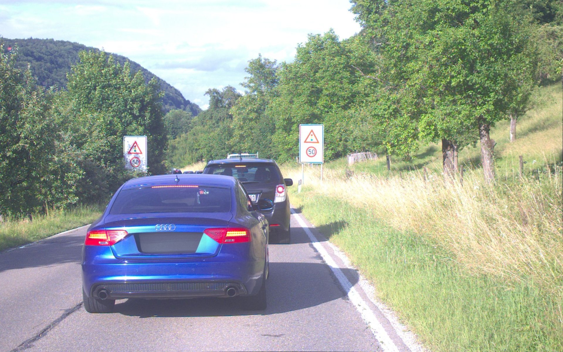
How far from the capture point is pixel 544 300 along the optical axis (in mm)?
8508

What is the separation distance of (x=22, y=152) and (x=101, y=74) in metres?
29.4

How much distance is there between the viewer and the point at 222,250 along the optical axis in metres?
9.18

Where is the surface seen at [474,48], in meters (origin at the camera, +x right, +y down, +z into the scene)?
(4.77, -3.01, 24.60)

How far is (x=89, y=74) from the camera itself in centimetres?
6051

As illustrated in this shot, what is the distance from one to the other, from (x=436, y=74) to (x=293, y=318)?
50.5 feet

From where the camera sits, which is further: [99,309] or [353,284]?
[353,284]

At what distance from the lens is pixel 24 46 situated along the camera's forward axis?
99.3 ft

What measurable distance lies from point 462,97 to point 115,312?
54.0ft

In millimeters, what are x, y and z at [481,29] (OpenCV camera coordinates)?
(5067, -3581, 25273)

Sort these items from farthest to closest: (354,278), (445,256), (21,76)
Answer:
1. (21,76)
2. (445,256)
3. (354,278)

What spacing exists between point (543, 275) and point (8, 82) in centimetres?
2325

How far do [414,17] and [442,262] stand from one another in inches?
557

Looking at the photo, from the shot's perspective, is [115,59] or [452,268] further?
[115,59]

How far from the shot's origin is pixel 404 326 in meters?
9.32

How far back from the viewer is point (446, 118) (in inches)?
1180

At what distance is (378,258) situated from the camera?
14727 millimetres

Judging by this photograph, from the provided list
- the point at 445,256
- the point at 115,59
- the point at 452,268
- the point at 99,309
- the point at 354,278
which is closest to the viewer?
the point at 99,309

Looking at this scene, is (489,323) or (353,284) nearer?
(489,323)

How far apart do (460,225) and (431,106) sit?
53.3ft

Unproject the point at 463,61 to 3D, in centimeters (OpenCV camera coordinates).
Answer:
(453, -271, 2474)

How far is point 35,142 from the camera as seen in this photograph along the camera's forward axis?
2965 centimetres

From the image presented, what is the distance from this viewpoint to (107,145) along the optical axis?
51595mm
